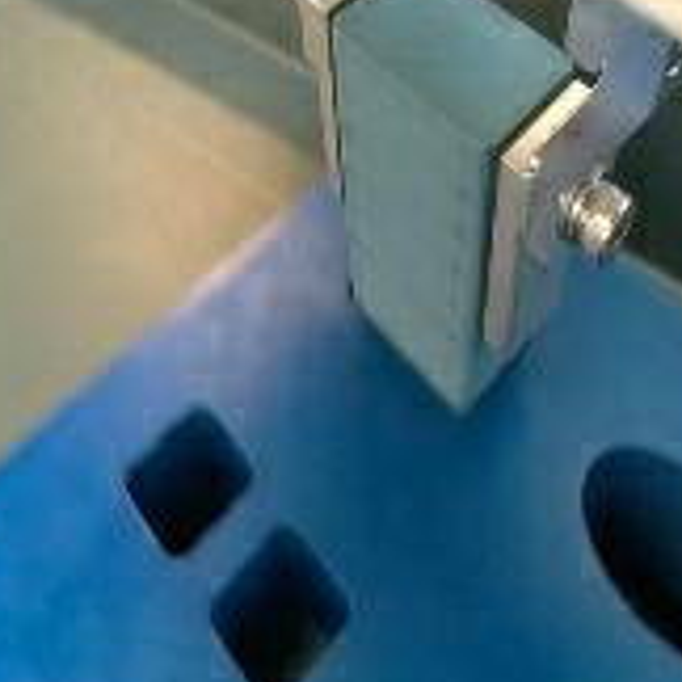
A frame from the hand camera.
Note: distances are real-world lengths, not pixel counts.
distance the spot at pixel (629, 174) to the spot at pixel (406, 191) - 135 millimeters
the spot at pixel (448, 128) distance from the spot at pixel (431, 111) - 4 millimeters
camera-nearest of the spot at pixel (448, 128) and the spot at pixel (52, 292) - the spot at pixel (448, 128)
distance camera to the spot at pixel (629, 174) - 224 millimeters
